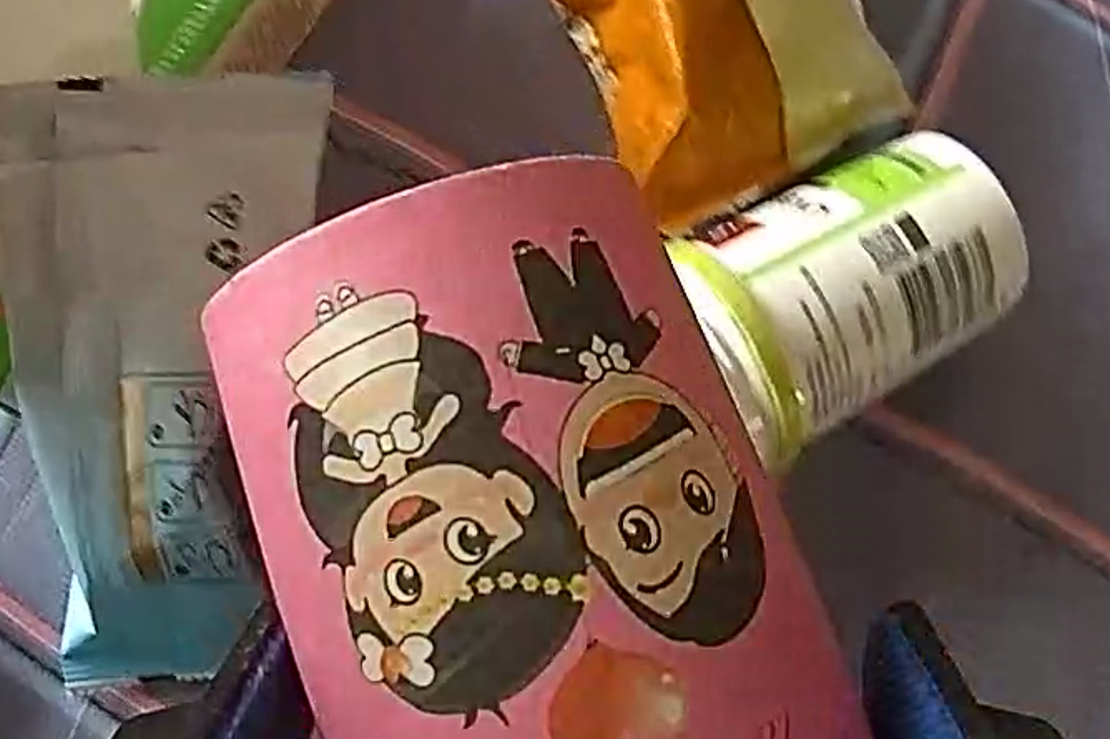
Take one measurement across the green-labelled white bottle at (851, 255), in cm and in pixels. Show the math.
Physical size: about 4.9 cm
Edges: (815, 177), (908, 379)
Size in the image = sqrt((908 - 815)^2 + (379 - 177)^2) = 222 px
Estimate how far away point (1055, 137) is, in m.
0.281
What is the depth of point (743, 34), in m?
0.229
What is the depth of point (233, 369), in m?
0.096
